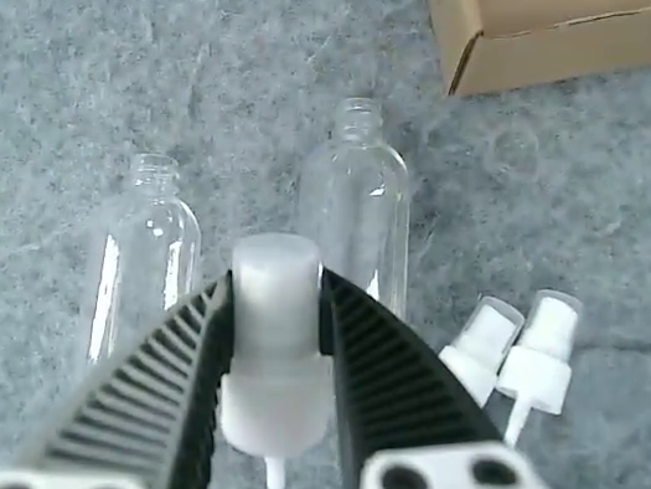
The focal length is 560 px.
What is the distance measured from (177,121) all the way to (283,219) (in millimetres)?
87

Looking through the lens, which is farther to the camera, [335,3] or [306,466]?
[335,3]

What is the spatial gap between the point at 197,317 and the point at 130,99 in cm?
24.3

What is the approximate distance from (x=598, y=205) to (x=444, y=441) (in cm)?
22.1

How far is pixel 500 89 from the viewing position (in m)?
0.28

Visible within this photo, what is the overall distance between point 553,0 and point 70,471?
31.3 centimetres

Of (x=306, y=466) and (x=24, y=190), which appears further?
(x=24, y=190)

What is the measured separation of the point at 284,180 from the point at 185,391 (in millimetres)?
208

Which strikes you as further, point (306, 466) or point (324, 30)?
point (324, 30)

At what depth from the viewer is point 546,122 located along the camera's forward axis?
28.3 centimetres

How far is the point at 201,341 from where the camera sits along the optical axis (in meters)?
0.11

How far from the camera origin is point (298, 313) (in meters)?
0.13

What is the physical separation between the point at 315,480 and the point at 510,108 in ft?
0.66

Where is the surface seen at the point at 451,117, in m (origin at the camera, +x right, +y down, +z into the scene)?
(0.065, -0.065, 0.289)

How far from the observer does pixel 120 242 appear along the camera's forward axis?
29.5 cm

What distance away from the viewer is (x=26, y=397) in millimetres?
288

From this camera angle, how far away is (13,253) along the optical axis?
0.31m

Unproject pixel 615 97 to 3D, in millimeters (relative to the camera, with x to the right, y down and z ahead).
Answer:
(144, -73, 282)

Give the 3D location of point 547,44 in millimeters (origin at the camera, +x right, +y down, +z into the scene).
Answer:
(98, -89, 251)

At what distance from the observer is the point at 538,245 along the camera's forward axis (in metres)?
0.27

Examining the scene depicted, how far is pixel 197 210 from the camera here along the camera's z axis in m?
0.30
